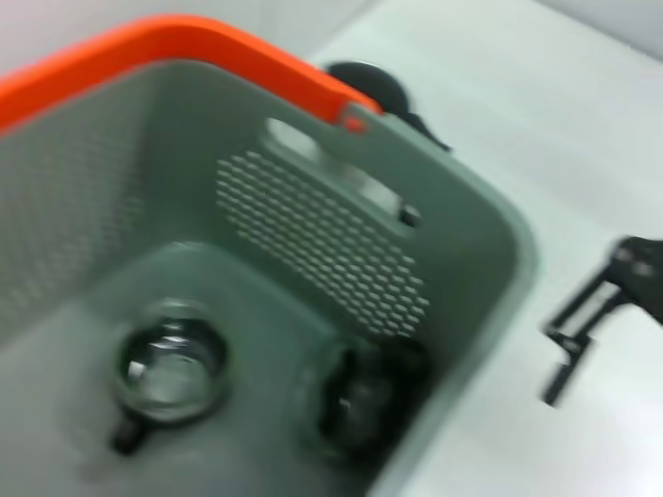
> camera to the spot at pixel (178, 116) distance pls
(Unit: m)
about 0.392 m
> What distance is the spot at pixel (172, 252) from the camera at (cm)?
about 48.0 cm
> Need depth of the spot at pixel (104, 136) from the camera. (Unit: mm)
about 368 mm
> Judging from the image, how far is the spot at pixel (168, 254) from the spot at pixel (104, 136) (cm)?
about 13.1 cm
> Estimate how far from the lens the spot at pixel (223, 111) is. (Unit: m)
about 0.380 m
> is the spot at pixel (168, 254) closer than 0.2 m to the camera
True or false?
false
